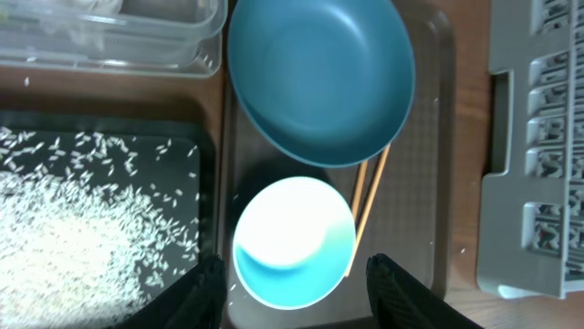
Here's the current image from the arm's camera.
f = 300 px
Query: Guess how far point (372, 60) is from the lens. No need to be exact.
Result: Depth: 0.34 m.
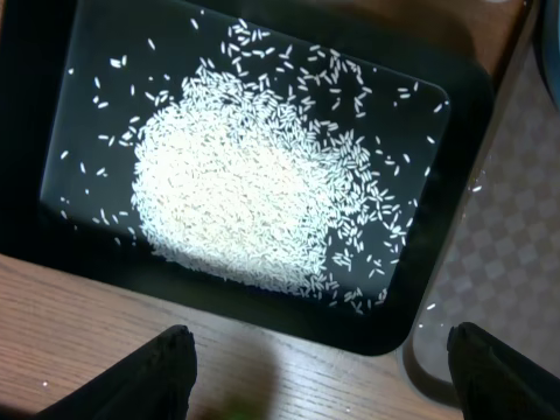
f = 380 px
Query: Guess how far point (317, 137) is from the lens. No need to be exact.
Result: Depth: 0.25 m.
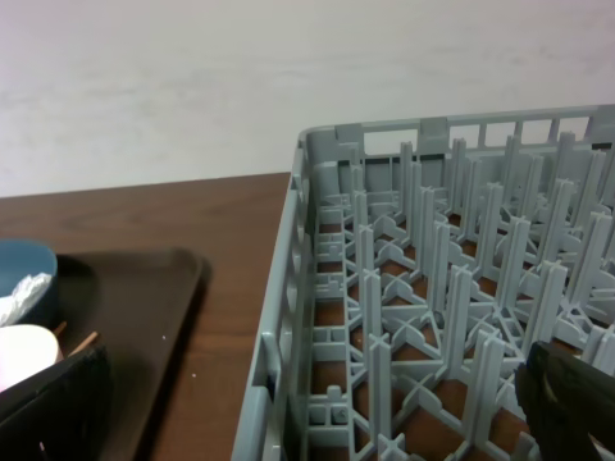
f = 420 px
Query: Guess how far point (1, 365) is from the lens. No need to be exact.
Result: Depth: 0.24 m.
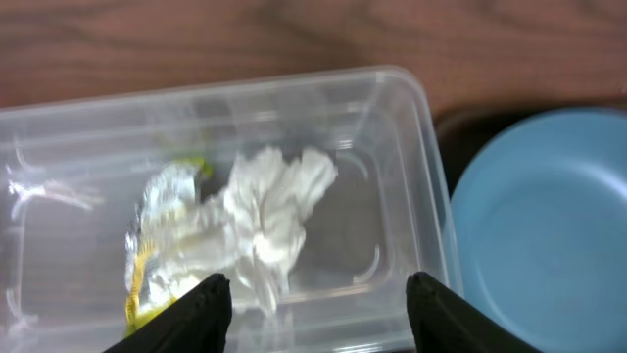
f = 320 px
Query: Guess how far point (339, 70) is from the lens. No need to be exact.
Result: Depth: 0.28 m.
